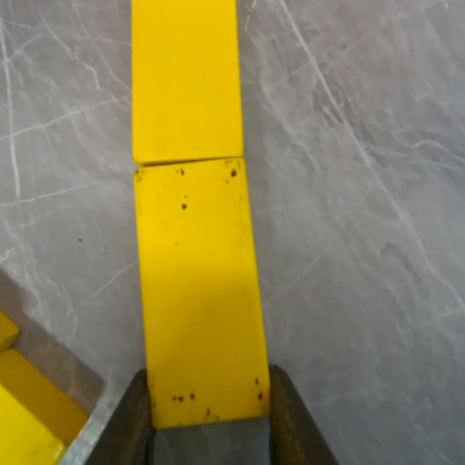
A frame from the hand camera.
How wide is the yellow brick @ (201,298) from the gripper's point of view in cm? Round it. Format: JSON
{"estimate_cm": 3}
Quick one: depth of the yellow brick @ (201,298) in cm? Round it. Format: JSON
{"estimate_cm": 9}
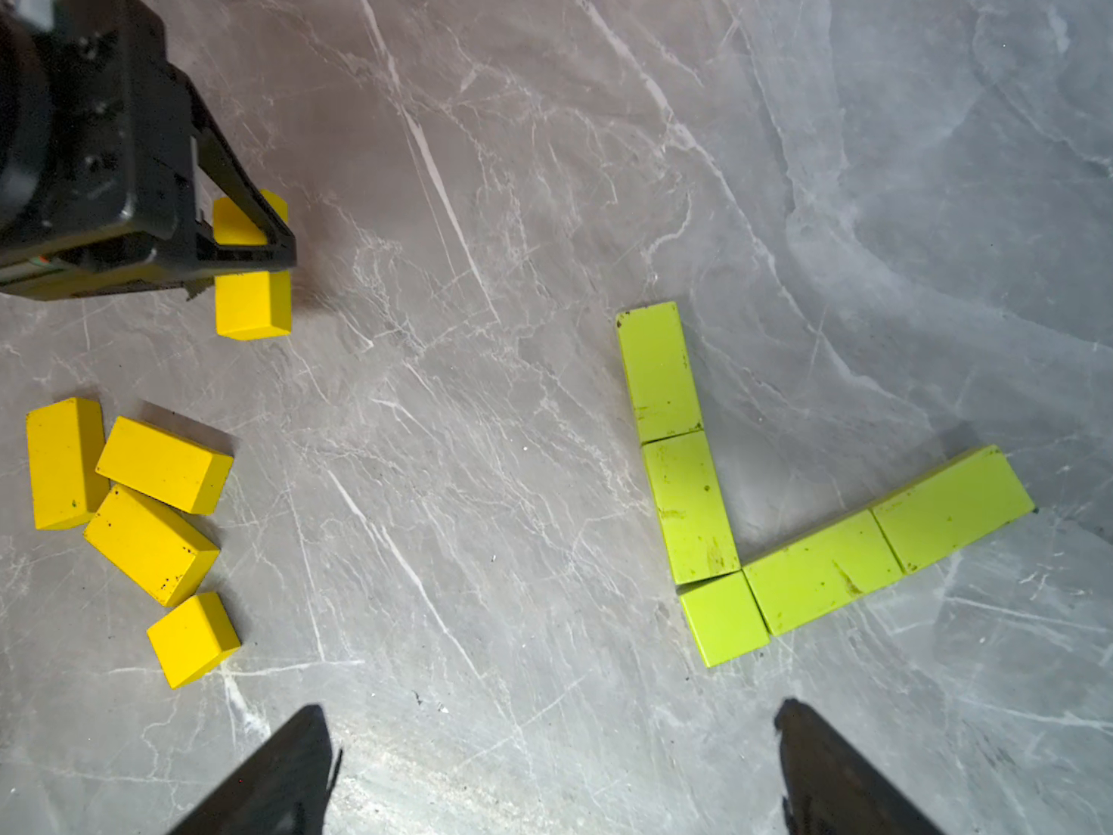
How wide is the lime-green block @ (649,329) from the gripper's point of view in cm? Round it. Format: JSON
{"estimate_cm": 3}
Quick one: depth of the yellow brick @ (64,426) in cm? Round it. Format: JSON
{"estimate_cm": 27}
